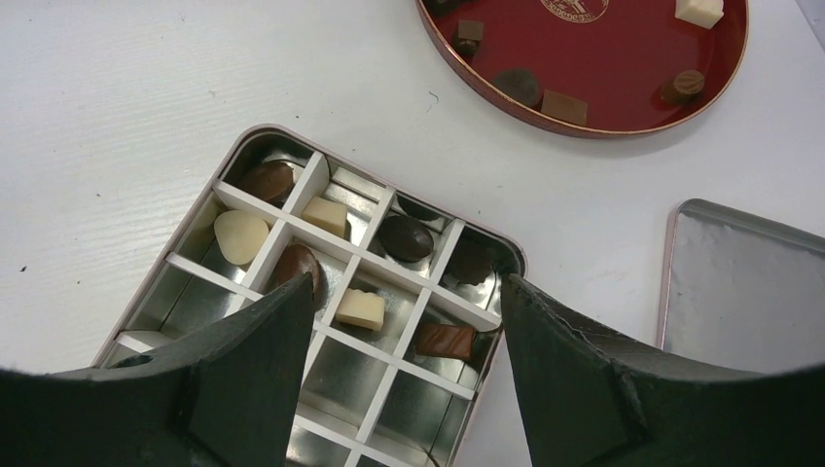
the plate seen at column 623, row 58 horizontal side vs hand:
right
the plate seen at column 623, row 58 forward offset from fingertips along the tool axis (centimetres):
26.2
